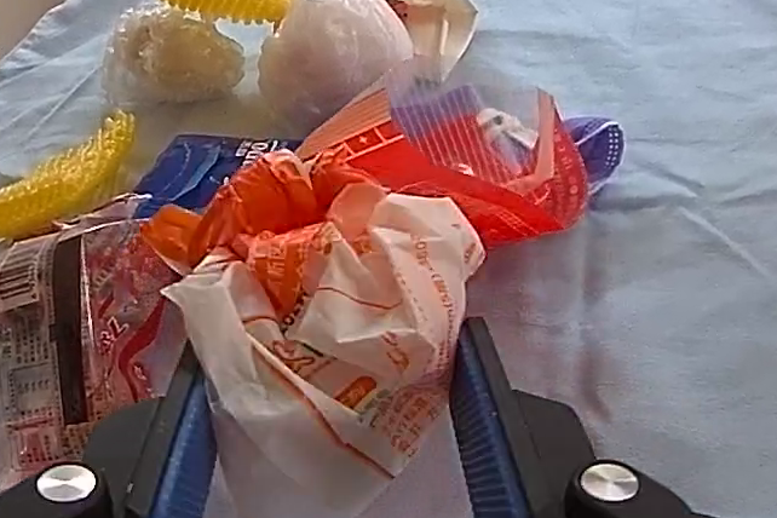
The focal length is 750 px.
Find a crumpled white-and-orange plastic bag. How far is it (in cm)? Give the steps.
Location: (334, 322)
Edge pixels: (210, 380), (464, 299)
Apparent span = sqrt((464 - 210)**2 + (380 - 299)**2) = 267 px
True span ~ 4.1 cm
Depth = focal length * true span / apparent span = 750 * 4.1 / 267 = 11.5 cm
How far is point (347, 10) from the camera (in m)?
0.27
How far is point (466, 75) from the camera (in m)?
0.32
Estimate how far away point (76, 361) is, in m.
0.19
